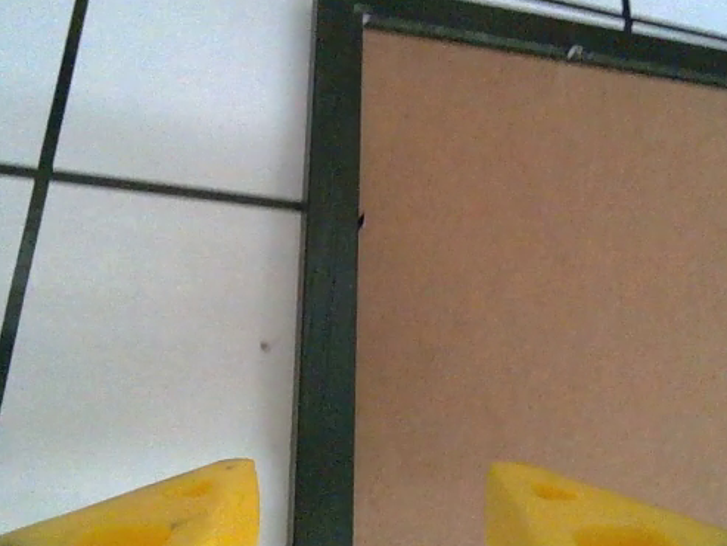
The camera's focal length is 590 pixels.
<question>Is it the board located at (587, 303) or pixel (174, 360) that's closer to the camera? Answer in a sentence.</question>
<answer>In the comparison between the board located at (587, 303) and pixel (174, 360), the closer to the camera is pixel (174, 360).</answer>
<question>Checking: how far is pixel (363, 25) from my camera right now? I need it in centimeters. Answer in a sentence.</question>
<answer>The depth of pixel (363, 25) is 19.9 cm.</answer>
<question>Tell me the distance from the viewpoint to pixel (216, 120). I need it in centimeters. Answer in a sentence.</question>
<answer>In camera coordinates, pixel (216, 120) has a depth of 18.2 cm.</answer>
<question>Please tell me the depth of pixel (562, 465) as seen from the camera. I need it in centimeters. Answer in a sentence.</question>
<answer>The estimated depth of pixel (562, 465) from the camera is 17.5 cm.</answer>
